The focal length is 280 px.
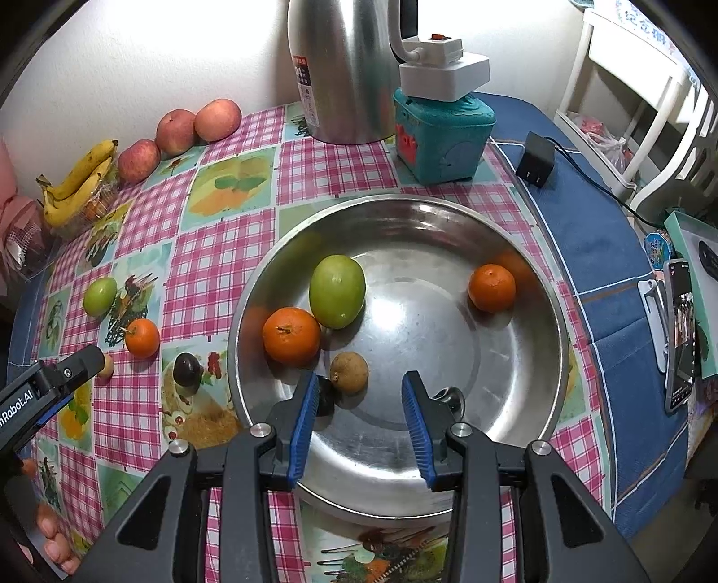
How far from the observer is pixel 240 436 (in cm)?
7.2

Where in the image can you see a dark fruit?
(326, 397)

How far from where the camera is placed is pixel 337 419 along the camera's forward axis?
0.179m

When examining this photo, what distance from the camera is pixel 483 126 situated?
0.183 meters

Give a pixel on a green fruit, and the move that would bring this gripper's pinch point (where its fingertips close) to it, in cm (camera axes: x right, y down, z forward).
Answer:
(338, 292), offset (-1.4, -4.7, 4.7)

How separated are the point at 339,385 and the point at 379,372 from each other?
3.4 cm

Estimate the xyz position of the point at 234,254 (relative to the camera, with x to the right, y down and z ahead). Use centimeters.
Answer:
(-11.6, -5.1, 23.7)

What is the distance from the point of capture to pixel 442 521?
12.0cm

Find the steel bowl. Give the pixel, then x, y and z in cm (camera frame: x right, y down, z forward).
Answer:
(516, 359), at (11.9, 3.8, 17.9)

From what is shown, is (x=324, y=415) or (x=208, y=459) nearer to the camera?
(x=208, y=459)

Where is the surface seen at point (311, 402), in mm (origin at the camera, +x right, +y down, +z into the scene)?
(-18, 36, 101)

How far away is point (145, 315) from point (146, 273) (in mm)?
54

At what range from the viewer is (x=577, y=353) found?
0.586ft

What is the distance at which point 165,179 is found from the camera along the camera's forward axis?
11.91 inches

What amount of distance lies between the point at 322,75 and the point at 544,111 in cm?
47.4

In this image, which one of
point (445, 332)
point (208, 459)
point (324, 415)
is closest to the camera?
point (208, 459)

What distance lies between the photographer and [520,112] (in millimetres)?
323

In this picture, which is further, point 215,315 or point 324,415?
point 215,315

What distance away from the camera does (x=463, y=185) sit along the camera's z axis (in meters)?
0.253

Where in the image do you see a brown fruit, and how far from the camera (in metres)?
(349, 367), 0.169 metres

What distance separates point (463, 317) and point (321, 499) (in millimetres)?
161
